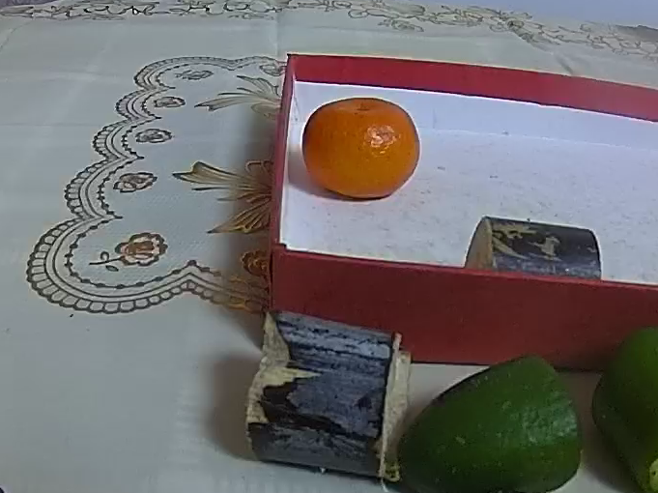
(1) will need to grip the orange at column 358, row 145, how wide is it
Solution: 4.4 centimetres
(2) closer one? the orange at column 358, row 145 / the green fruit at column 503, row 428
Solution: the green fruit
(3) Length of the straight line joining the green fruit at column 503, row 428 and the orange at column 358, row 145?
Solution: 14.0 centimetres
